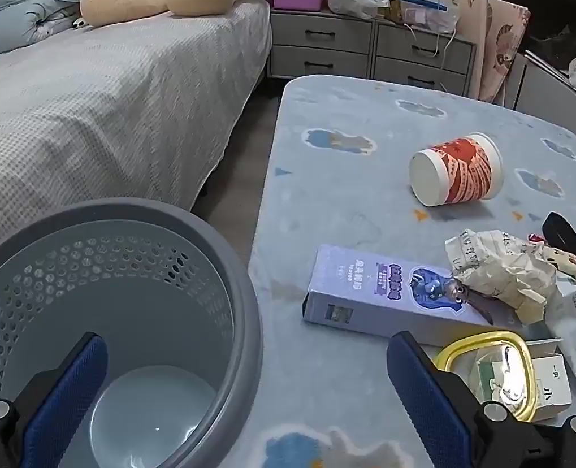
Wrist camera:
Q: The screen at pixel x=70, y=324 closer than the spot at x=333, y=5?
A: screen not visible
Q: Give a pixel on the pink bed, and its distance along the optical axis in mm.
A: not in this picture
Q: Need depth of the grey perforated waste basket at pixel x=156, y=333 from the camera.
A: 381 mm
Q: Find the depth of the bed at pixel x=20, y=156.
A: 295 mm
